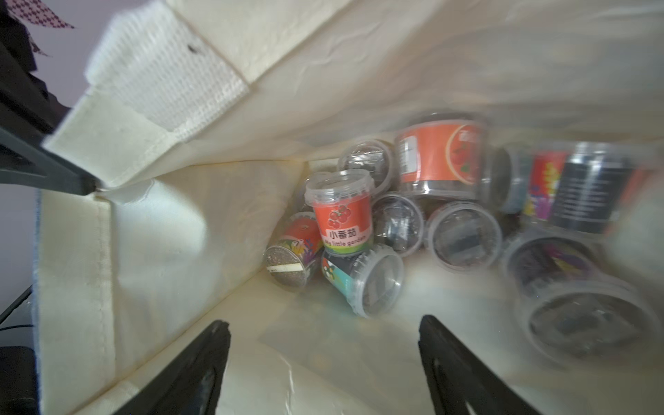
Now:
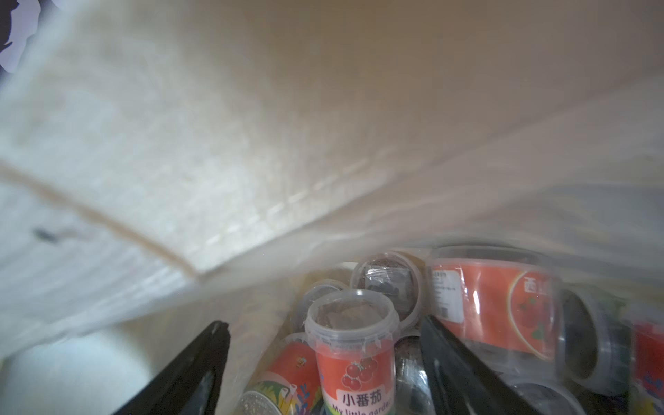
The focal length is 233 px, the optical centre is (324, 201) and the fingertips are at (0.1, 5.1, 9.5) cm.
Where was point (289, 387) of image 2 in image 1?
[298, 240]
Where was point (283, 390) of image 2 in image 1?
[294, 242]
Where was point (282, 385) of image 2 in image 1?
[293, 240]
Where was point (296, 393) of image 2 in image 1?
[303, 243]
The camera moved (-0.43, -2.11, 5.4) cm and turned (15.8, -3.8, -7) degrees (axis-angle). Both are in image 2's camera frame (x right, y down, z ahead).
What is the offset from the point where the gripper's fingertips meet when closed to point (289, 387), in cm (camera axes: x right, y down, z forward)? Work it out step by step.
Match in image 1: (298, 240)
Lens distortion: small, but non-square pixels can throw off triangulation
Estimated depth ≈ 18.0 cm
Right of the camera ≈ -2.7 cm
Down from the camera ≈ 13.4 cm
Offset = (right, down, depth) − fingertips = (-2.7, 13.4, 18.0) − (0.1, 5.1, 9.5) = (-2.8, 8.3, 8.5) cm
Would closing now pinch that exact spot? no
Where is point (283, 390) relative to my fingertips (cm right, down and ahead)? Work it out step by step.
Match in image 1: (294, 242)
Lens distortion: small, but non-square pixels can throw off triangulation
Estimated depth ≈ 17.8 cm
Right of the camera ≈ -3.2 cm
Down from the camera ≈ 13.5 cm
Offset = (right, down, depth) − fingertips = (-3.2, 13.5, 17.8) − (0.1, 5.1, 9.5) = (-3.3, 8.4, 8.3) cm
Would closing now pinch that exact spot? no
